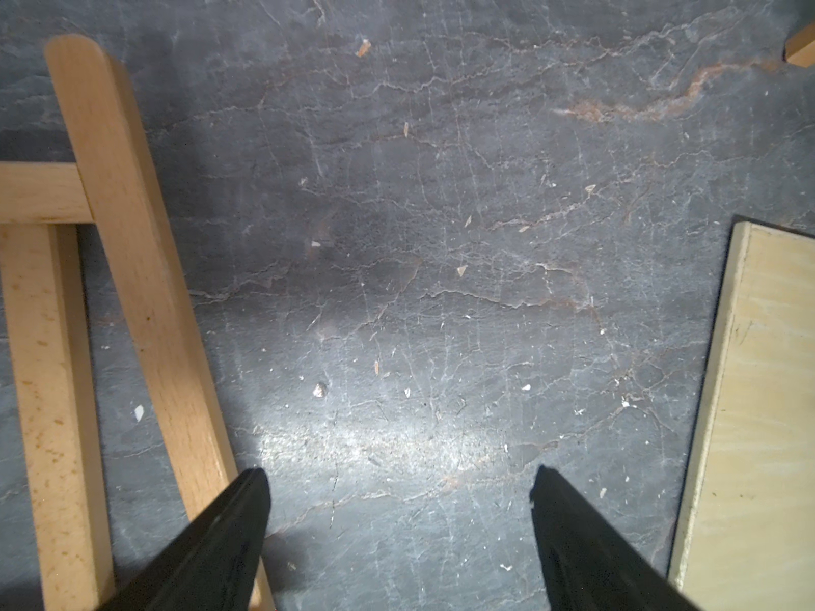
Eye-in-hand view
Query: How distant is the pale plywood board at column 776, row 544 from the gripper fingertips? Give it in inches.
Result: Approximately 12.8 in.
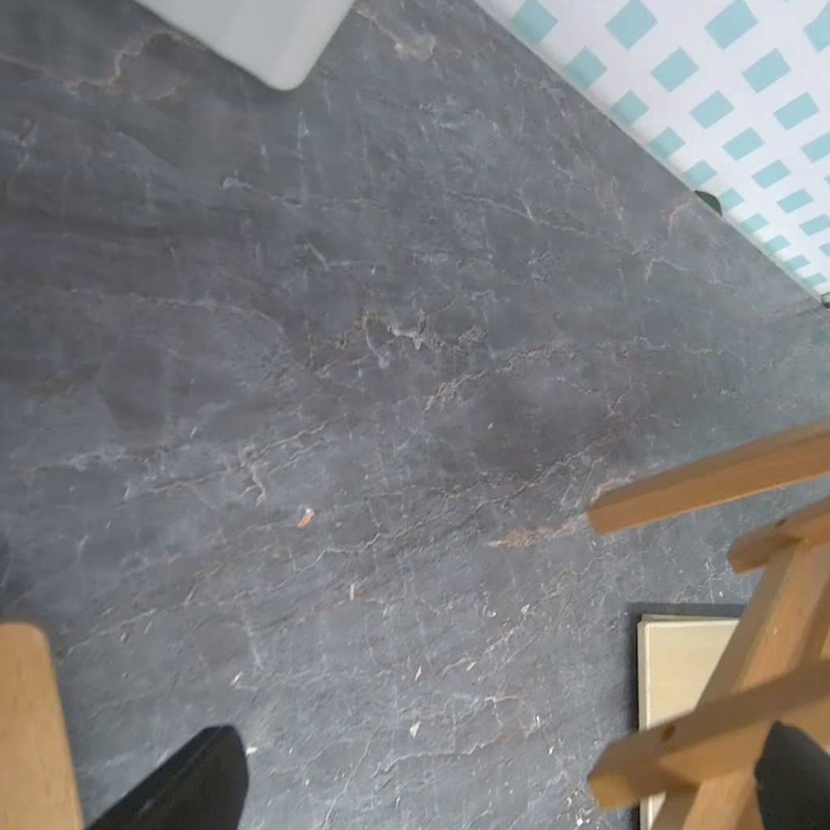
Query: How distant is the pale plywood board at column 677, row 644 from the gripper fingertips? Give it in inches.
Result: Approximately 13.1 in.
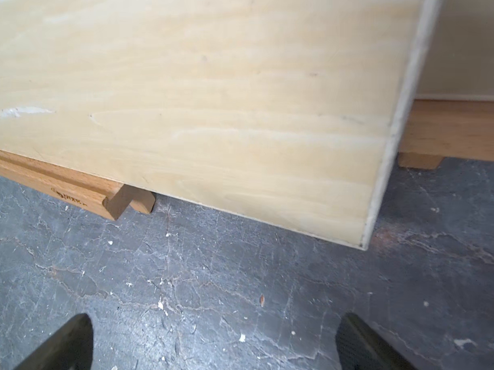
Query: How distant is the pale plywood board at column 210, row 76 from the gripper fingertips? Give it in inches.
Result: Approximately 3.3 in.
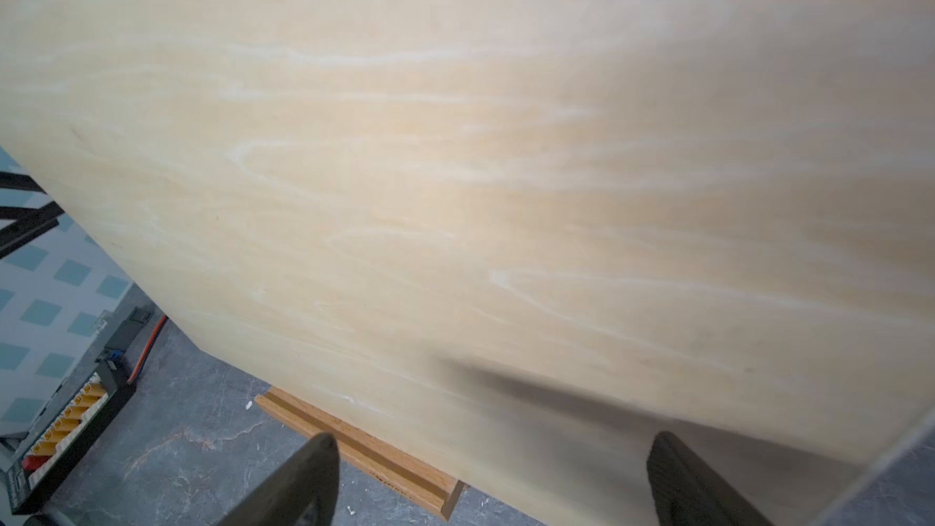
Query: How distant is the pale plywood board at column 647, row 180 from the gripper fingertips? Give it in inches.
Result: Approximately 3.0 in.
